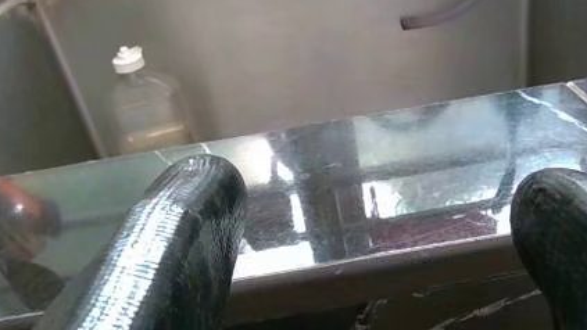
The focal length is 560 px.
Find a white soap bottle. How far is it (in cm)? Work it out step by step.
Pixel: (147, 110)
Opposite edges: (111, 101), (180, 93)
Apparent size = √((180 − 111)² + (101 − 93)²) = 69 px
Real size ≈ 6.7 cm
Distance = focal length × real size ÷ apparent size = 560 × 6.7 ÷ 69 = 54.4 cm
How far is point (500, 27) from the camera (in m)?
0.62
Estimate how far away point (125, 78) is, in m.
0.54
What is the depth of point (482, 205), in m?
0.15
